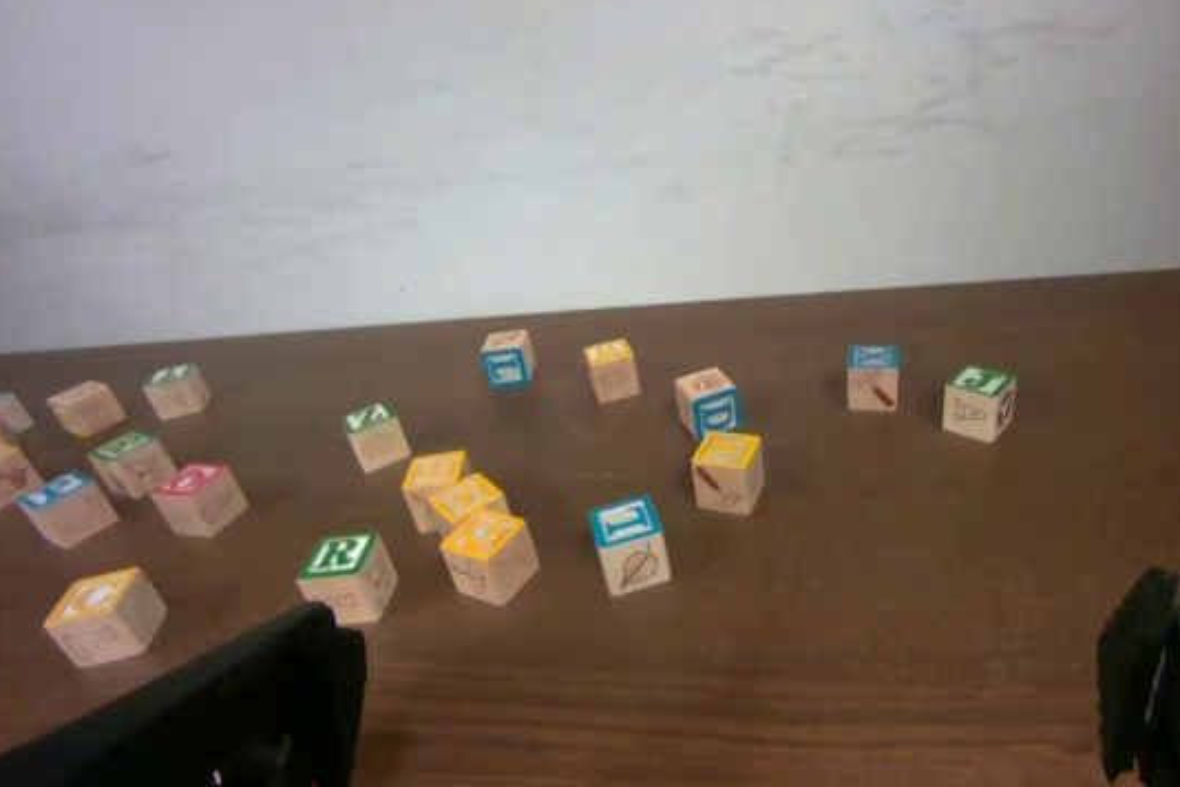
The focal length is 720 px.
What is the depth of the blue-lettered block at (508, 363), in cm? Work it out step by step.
Actual size ~ 4.1 cm
Edge pixels: (508, 332), (508, 387)
Size in the image = 387 - 332 = 55 px
Depth = focal length * actual size / size in the image = 720 * 4.1 / 55 = 53.7 cm
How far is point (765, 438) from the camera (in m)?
0.44
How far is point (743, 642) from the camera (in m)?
0.31
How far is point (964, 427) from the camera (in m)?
0.42
